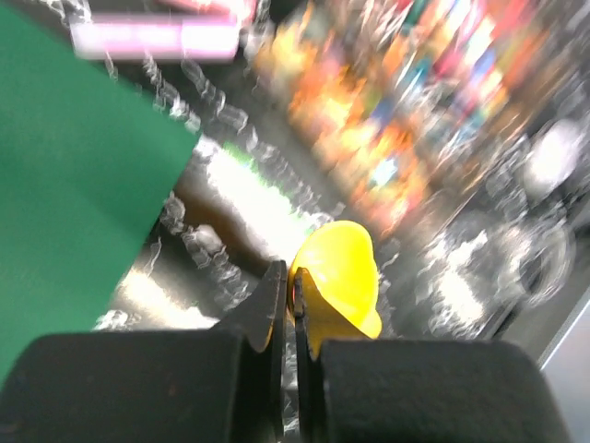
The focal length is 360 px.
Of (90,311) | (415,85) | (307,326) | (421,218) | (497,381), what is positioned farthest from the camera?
(421,218)

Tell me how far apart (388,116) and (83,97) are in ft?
0.840

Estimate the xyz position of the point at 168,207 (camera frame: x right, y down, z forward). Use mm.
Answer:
(-106, -15, 296)

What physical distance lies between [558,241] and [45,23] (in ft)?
2.196

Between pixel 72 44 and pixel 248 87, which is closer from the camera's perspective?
pixel 72 44

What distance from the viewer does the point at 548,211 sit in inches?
20.62

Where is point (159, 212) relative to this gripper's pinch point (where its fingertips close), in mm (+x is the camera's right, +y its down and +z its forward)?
(-109, -29, 140)

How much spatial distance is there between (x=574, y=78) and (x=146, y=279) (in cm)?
60.1

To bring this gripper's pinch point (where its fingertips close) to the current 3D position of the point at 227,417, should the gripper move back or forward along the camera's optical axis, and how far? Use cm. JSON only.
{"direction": "back", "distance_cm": 11.7}

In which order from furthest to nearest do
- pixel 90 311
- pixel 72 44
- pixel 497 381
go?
pixel 90 311, pixel 72 44, pixel 497 381

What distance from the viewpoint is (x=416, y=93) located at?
1.166ft

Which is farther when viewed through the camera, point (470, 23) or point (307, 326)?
point (470, 23)

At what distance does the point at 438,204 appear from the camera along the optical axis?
41.3 centimetres

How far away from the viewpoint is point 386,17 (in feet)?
1.076

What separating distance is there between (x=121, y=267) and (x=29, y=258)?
0.060 metres

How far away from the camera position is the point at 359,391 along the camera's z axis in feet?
0.099

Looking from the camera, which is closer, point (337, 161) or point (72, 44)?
point (72, 44)

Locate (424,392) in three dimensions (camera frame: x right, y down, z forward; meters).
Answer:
(0.011, 0.014, 0.030)

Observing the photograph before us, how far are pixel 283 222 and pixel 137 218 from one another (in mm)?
128

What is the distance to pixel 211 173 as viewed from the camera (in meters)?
0.305

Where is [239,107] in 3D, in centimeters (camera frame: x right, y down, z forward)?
(-4.9, -10.0, 30.6)

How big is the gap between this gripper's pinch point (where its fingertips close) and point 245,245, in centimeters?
18.6

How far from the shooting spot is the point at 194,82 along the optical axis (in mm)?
287

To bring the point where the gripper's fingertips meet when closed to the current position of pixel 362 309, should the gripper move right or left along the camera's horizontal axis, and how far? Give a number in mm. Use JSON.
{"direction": "right", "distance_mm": 29}

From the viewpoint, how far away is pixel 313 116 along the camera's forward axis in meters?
0.319

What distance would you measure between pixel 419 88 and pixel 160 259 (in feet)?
0.967

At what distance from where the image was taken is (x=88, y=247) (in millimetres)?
269
